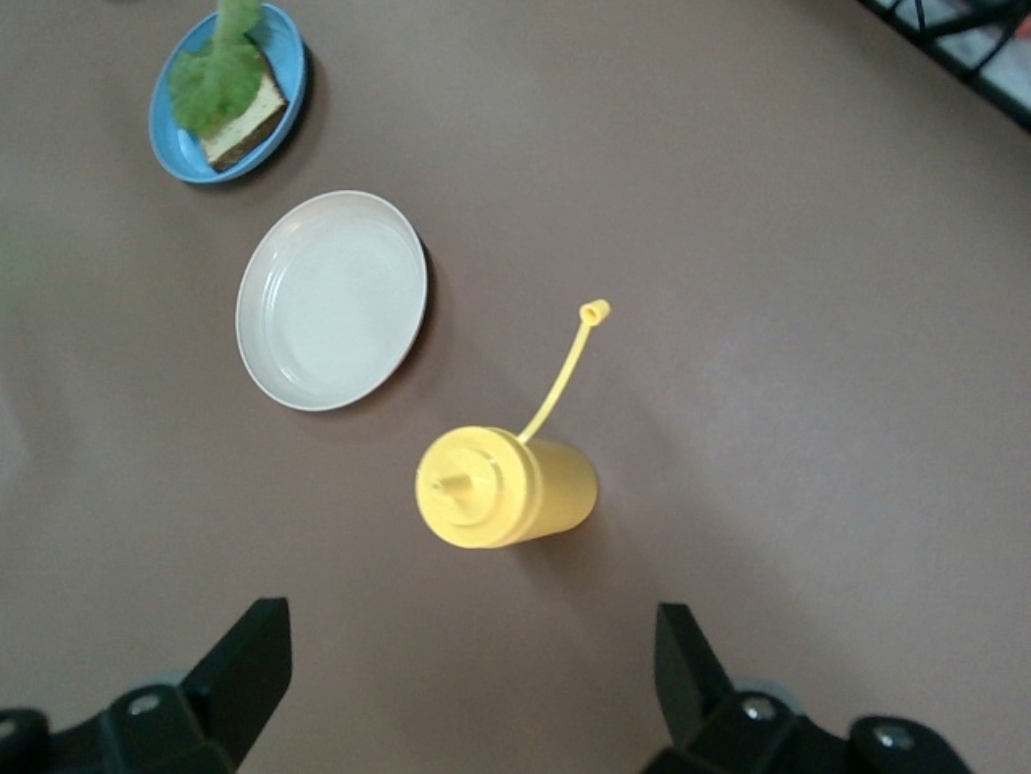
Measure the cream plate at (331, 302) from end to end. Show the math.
Physical span: about 19.5 cm
Opposite edges: (254, 378), (408, 224)
Span in pixels = sqrt((408 - 254)^2 + (378 - 224)^2) = 218 px
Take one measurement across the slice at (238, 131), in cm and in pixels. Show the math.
Physical span: about 10.6 cm
Opposite edges: (213, 166), (276, 82)
Span in pixels = sqrt((276 - 213)^2 + (166 - 82)^2) = 105 px
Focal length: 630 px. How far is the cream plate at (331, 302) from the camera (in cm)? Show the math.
Depth = focal length * physical span / span in pixels = 630 * 19.5 / 218 = 56.4 cm
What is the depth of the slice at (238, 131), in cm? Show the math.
Depth = focal length * physical span / span in pixels = 630 * 10.6 / 105 = 63.6 cm
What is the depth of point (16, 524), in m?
0.661
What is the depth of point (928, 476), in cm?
38.9
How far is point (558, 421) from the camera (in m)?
0.478
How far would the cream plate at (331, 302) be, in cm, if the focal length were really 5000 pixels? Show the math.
Depth = focal length * physical span / span in pixels = 5000 * 19.5 / 218 = 447.2 cm
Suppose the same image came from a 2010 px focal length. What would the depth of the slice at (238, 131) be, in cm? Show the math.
Depth = focal length * physical span / span in pixels = 2010 * 10.6 / 105 = 202.9 cm
